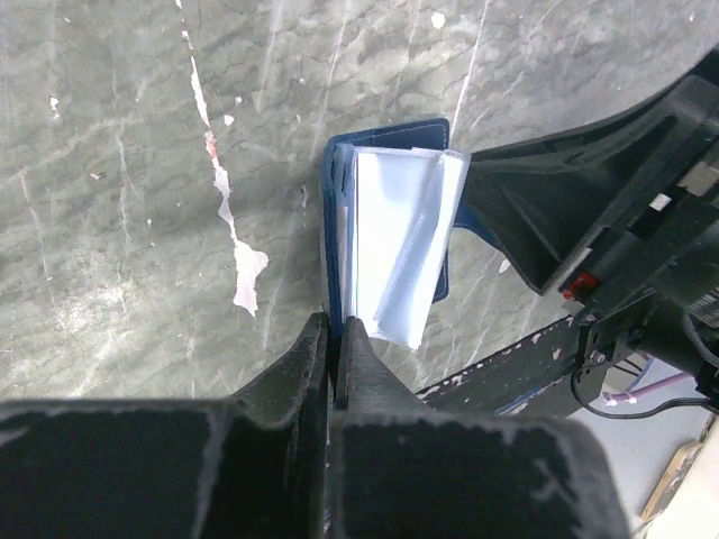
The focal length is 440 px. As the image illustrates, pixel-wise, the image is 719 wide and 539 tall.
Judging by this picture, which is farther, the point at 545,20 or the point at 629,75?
the point at 629,75

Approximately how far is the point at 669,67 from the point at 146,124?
34.7 cm

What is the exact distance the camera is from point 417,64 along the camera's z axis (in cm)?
21.1

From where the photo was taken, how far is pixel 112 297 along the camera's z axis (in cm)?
18.1

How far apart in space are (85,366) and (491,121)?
23.6 cm

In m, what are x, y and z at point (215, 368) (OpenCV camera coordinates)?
(-0.071, 0.048, 0.217)

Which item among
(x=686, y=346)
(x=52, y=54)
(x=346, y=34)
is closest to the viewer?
(x=52, y=54)

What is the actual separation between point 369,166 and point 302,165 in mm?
33

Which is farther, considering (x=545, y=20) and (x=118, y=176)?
(x=545, y=20)

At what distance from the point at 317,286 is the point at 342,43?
0.115 meters

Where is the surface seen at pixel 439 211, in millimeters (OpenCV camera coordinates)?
(39, -29, 210)

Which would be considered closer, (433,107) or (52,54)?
(52,54)

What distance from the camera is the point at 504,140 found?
257mm

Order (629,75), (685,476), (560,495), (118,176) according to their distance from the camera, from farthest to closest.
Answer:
(685,476) → (629,75) → (118,176) → (560,495)

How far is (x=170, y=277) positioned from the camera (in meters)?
0.190

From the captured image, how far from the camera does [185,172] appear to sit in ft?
0.581

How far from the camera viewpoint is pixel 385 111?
21.2 centimetres

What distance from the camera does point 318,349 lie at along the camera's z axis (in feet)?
0.374

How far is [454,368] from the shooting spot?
12.38 inches

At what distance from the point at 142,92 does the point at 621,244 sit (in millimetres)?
189

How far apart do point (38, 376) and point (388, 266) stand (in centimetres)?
15.5

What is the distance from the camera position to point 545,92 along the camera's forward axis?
0.259 meters

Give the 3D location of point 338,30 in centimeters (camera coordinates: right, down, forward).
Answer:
(-0.8, -10.3, 18.6)
